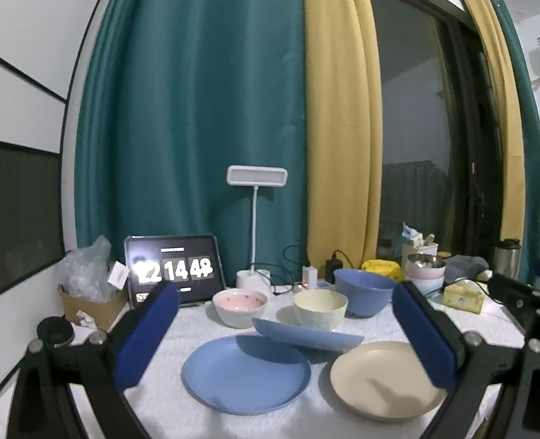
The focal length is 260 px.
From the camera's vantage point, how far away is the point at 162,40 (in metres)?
0.56

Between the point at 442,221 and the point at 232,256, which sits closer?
the point at 232,256

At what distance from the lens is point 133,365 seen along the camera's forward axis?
0.232ft

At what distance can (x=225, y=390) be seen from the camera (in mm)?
315

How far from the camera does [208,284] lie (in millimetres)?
631

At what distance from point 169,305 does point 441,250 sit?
5.713 feet

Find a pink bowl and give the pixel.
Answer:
[239, 307]

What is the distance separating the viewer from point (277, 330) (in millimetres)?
355

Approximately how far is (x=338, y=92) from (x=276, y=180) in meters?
0.32

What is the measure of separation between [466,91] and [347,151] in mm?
1017

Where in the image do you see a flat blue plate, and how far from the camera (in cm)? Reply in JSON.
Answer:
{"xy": [247, 373], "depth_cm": 36.0}

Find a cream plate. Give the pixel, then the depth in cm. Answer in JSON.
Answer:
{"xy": [386, 381], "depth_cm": 31.7}

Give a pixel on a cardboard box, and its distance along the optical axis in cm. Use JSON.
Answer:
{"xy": [91, 307], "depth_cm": 41.0}

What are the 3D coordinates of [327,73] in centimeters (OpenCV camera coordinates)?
(16.2, -42.0, 64.9)

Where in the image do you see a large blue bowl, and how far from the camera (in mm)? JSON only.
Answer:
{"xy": [365, 290], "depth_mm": 504}

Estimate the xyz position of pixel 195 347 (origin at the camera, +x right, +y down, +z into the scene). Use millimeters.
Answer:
(-143, 240, 430)

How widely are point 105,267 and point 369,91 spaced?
838 mm

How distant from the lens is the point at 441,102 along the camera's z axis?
1.17m

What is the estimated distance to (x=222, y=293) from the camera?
57.8 centimetres

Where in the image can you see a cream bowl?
(320, 308)

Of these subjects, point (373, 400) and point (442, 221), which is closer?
point (373, 400)

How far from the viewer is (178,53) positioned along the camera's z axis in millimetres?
592

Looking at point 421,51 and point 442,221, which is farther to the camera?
point 442,221
